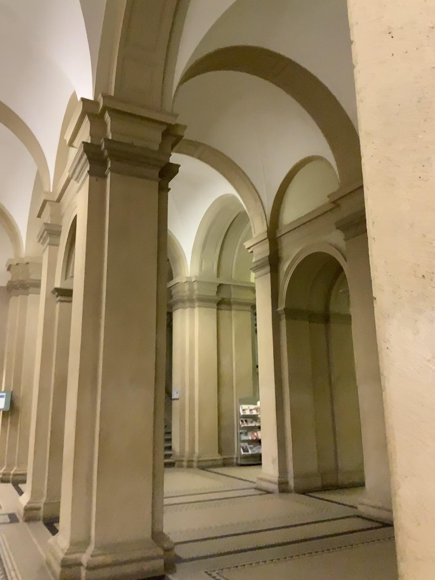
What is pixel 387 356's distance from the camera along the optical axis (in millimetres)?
1322

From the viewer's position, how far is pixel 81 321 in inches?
193

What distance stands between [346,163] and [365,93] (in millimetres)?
455

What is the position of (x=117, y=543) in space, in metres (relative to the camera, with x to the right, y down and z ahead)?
(-0.90, 2.37, 4.40)

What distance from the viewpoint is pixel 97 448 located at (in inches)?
178

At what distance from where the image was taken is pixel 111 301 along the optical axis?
487 cm

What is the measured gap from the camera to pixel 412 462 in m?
1.20

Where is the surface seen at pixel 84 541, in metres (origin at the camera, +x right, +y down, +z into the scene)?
(-1.20, 2.33, 4.36)

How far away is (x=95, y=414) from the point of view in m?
4.62

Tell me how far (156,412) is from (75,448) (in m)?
0.84

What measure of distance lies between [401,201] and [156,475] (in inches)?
168

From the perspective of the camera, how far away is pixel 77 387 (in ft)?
15.5

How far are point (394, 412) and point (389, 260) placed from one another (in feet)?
1.34

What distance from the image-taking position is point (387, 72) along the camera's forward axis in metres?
1.41

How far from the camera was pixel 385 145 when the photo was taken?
1382 mm

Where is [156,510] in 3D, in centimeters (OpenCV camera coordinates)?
(-59, 223, 476)
